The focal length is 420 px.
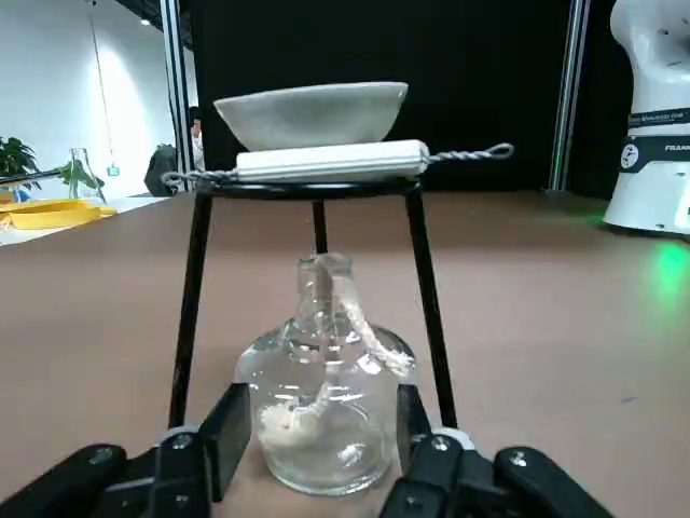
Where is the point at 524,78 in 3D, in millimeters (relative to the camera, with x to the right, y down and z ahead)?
(518, -545, 1211)

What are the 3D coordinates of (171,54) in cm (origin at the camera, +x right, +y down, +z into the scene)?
(-48.9, -58.8, 115.9)

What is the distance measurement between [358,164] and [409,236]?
0.542 m

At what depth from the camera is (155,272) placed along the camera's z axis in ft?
1.541

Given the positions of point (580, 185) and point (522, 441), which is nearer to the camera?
point (522, 441)

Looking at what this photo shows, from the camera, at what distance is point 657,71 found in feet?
1.994

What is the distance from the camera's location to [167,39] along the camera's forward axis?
1151 millimetres

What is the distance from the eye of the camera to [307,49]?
1.188m

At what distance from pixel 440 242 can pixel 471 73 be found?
2.678 ft

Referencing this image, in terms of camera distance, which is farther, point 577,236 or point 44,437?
point 577,236

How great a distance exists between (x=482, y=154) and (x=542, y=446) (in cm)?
13.9

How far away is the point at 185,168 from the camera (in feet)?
4.063

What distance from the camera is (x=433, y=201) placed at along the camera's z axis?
1.084 meters

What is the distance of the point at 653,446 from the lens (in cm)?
19.6

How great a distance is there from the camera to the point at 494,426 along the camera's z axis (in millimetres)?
211

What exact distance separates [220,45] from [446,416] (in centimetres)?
130.6

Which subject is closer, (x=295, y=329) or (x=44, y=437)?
(x=295, y=329)

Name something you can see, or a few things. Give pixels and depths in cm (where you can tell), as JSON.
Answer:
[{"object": "tripod", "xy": [320, 228]}, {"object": "clay triangle", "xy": [328, 159], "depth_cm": 11.7}, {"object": "crucible", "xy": [309, 112], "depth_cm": 11.7}, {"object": "alcohol lamp", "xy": [323, 394], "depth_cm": 15.4}]
